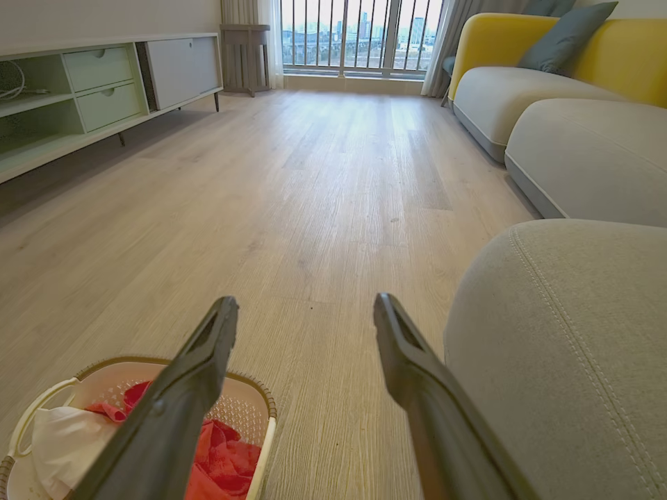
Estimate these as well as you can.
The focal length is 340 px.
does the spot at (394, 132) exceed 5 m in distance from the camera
No

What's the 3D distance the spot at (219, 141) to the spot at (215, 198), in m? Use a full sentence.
In the real scene, the spot at (219, 141) and the spot at (215, 198) are separated by 0.81 m, point to point.

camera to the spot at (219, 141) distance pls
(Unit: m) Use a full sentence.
The distance from the camera to the spot at (219, 141) is 1.98 m.

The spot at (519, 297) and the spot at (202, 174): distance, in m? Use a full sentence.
Measured in 3D, the distance from the spot at (519, 297) to the spot at (202, 174) is 1.44 m.

